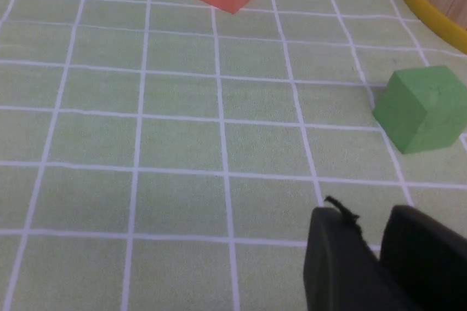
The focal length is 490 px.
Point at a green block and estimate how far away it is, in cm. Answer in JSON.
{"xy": [426, 107], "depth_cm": 26.1}
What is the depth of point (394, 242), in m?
0.11
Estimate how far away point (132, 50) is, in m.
0.33
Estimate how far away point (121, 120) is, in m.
0.28
